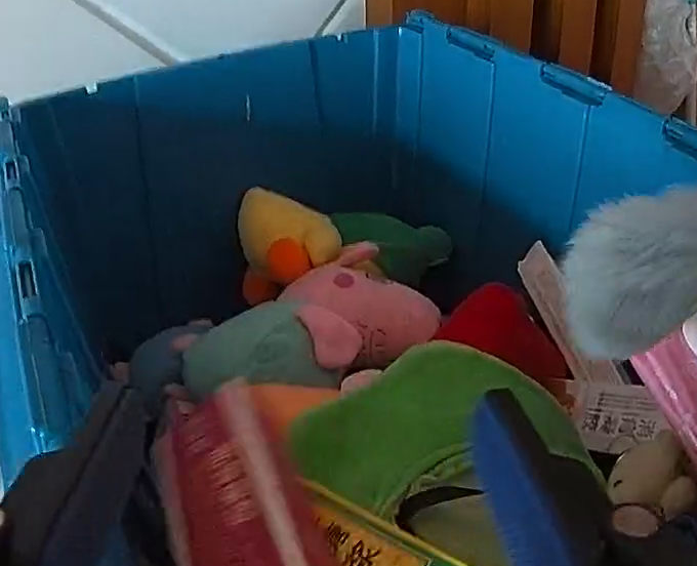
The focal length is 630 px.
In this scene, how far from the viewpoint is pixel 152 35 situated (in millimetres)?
647

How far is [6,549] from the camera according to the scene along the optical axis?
6.9 centimetres

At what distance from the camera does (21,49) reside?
0.56 metres

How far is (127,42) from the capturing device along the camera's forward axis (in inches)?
24.91

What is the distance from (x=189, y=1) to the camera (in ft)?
2.13

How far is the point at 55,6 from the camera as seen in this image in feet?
1.85
